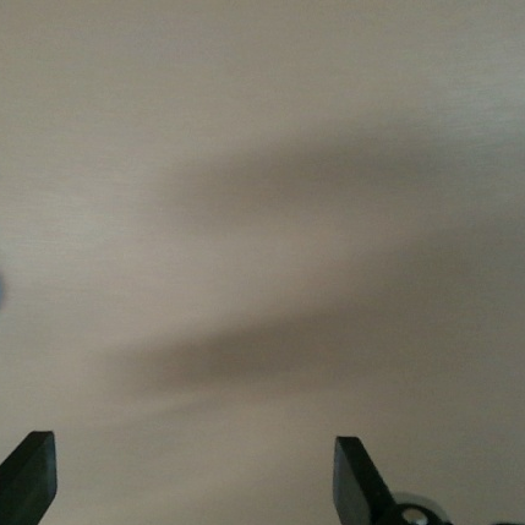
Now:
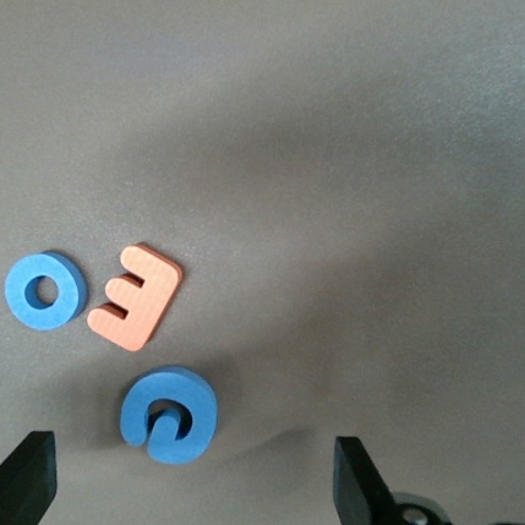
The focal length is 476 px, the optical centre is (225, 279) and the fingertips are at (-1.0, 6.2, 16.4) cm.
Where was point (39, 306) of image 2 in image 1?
out of view
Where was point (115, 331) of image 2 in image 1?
out of view
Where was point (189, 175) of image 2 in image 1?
[1, 119]
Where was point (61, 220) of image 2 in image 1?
out of view
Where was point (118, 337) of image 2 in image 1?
out of view
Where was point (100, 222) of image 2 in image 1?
out of view
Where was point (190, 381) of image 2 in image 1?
out of view
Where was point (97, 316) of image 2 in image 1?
out of view
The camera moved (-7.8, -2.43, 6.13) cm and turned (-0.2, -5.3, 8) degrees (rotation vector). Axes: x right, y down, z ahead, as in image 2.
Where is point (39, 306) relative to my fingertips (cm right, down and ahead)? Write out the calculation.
In image 1: out of view, so can't triangulate
Depth by eye ≈ 15.7 cm
Right of the camera = (x - centre x) · depth / focal length = (39 - 225) · 15.7 / 476 = -6.1 cm
Down from the camera = (y - centre y) · depth / focal length = (306 - 279) · 15.7 / 476 = 0.9 cm
Offset = (right, down, depth) - fingertips = (-6.1, 0.9, 15.7) - (-1.0, 6.2, 16.4) = (-5.1, -5.3, -0.7) cm
Is that point where the fingertips would close? no
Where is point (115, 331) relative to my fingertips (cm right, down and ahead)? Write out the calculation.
In image 1: out of view, so can't triangulate
Depth by eye ≈ 15.4 cm
Right of the camera = (x - centre x) · depth / focal length = (115 - 225) · 15.4 / 476 = -3.6 cm
Down from the camera = (y - centre y) · depth / focal length = (331 - 279) · 15.4 / 476 = 1.7 cm
Offset = (right, down, depth) - fingertips = (-3.6, 1.7, 15.4) - (-1.0, 6.2, 16.4) = (-2.6, -4.5, -1.0) cm
Is that point where the fingertips would close? no
